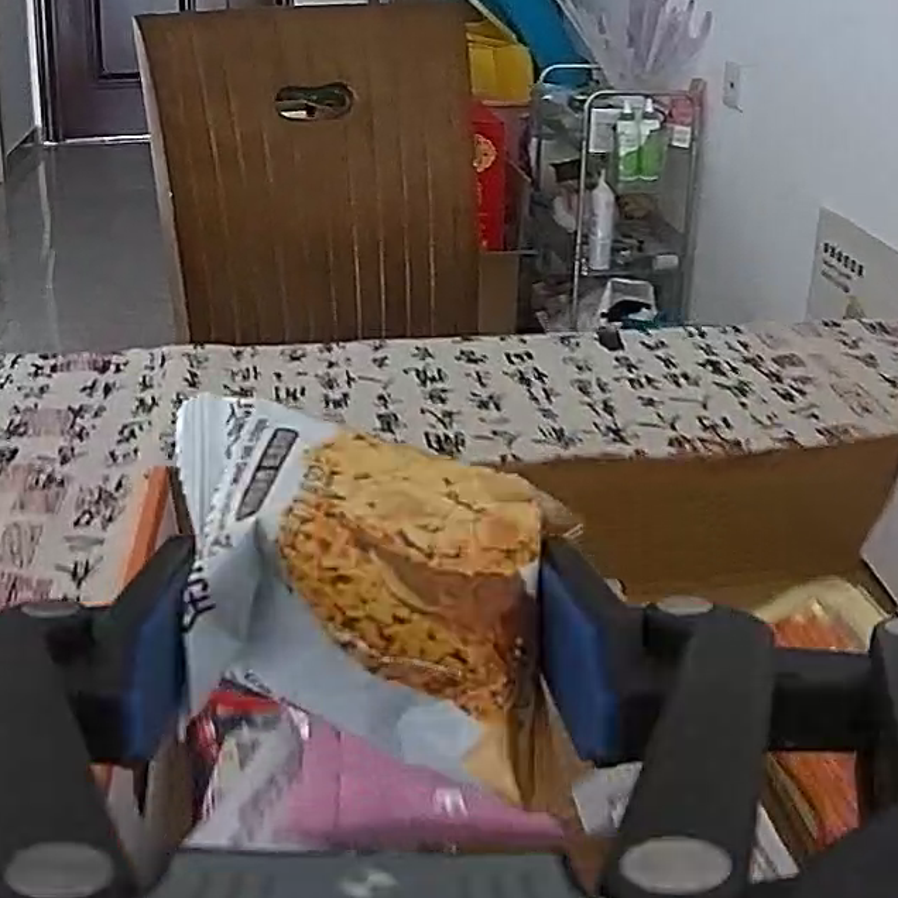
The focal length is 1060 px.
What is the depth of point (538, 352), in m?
0.678
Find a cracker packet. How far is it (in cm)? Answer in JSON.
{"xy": [363, 585], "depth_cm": 13.2}
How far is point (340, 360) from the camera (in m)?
0.665
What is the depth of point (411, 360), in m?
0.665
